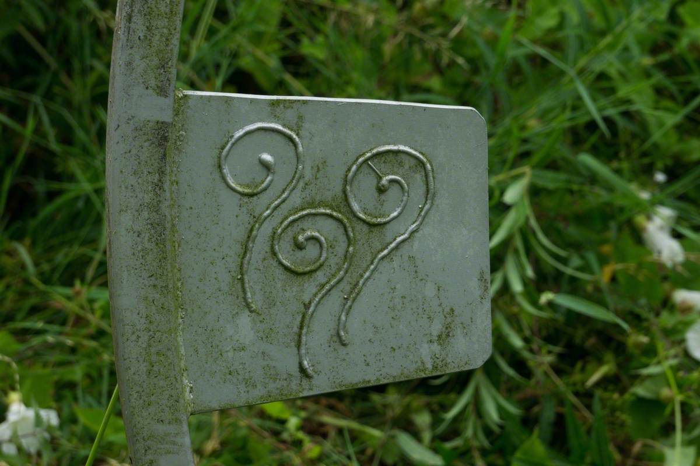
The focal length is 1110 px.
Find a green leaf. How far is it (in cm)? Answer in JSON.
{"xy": [588, 309], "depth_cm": 84.1}
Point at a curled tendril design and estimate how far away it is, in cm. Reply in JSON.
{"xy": [385, 219], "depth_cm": 57.0}
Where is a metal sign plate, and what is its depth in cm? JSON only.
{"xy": [326, 242], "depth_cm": 56.0}
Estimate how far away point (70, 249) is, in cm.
108.7
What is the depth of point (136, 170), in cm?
51.2
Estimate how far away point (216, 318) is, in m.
0.537
